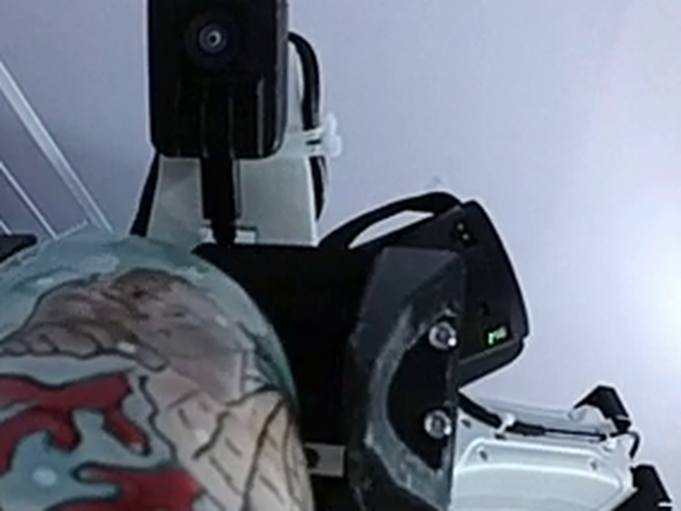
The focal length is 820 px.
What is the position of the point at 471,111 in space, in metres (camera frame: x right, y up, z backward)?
(0.121, 0.134, -0.751)

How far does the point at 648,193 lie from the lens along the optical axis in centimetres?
78.4

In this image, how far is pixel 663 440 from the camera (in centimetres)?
84.3

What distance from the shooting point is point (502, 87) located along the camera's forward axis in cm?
74.9

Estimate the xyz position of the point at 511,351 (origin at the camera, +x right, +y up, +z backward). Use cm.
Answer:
(6.4, -3.5, -30.0)

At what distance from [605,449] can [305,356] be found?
0.310 metres

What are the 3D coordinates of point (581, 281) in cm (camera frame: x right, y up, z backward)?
(23.9, -2.3, -79.6)

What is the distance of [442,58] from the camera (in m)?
0.738

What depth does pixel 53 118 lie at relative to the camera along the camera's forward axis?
28.06 inches

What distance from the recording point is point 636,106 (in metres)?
0.764

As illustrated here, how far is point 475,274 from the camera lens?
0.279m

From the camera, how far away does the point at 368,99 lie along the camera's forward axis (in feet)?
2.427

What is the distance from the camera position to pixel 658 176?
30.74 inches

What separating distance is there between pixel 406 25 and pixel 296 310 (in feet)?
1.877
